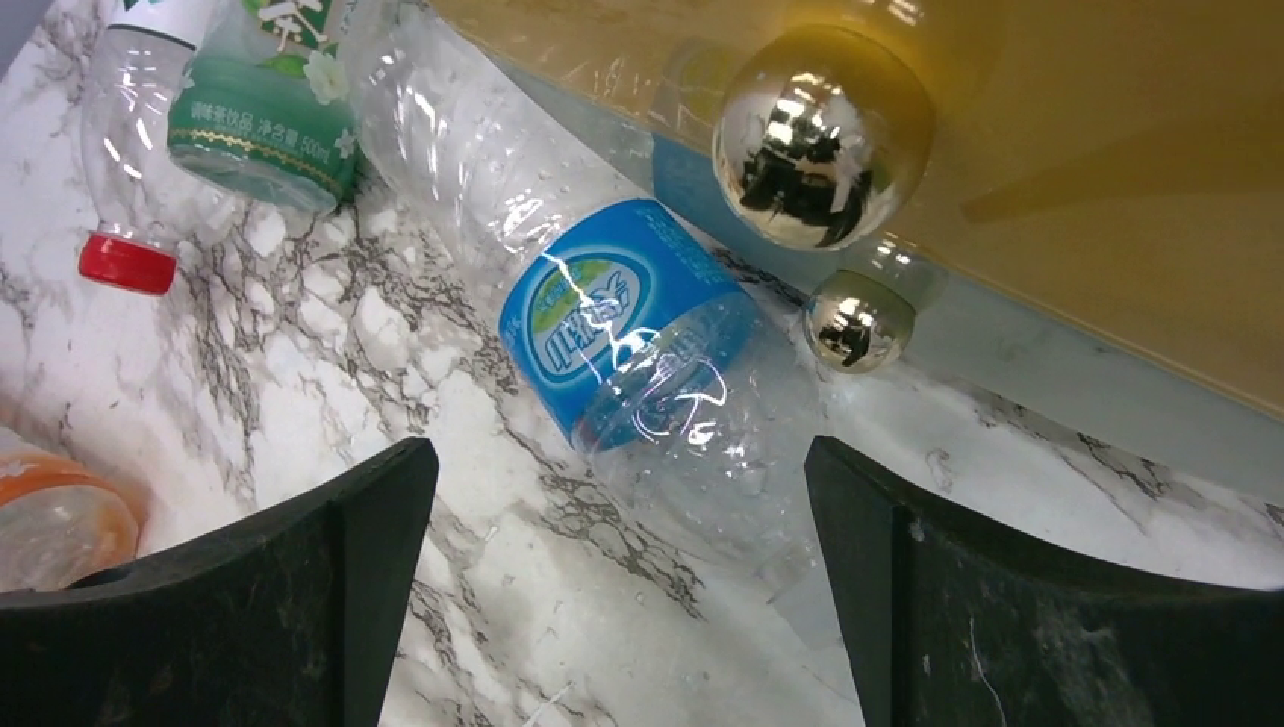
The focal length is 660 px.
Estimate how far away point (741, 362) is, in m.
0.168
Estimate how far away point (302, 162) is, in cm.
24.7
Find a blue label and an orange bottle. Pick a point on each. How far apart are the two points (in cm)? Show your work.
Blue label: pixel (626, 273), depth ≈ 16.4 cm
Orange bottle: pixel (68, 518), depth ≈ 26.3 cm
Offset in the image plane ≈ 24.4 cm
Depth offset = 26.3 − 16.4 = 9.9 cm
Straight-line distance = √(offset in the image plane² + depth offset²) = √(24.4² + 9.9²) = 26.3 cm
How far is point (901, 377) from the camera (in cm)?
19.2
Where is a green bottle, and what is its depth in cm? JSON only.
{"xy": [261, 114], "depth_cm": 23.7}
